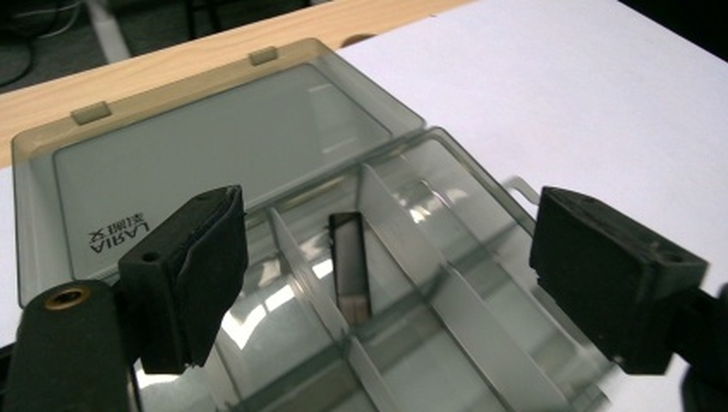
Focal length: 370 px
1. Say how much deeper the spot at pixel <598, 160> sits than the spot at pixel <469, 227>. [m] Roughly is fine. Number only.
0.04
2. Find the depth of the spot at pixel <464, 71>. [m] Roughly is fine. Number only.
0.29
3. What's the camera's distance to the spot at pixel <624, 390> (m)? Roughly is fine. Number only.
0.17
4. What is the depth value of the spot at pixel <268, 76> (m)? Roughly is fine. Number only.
0.26
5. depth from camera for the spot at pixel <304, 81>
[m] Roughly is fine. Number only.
0.26
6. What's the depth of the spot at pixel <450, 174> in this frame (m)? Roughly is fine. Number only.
0.20
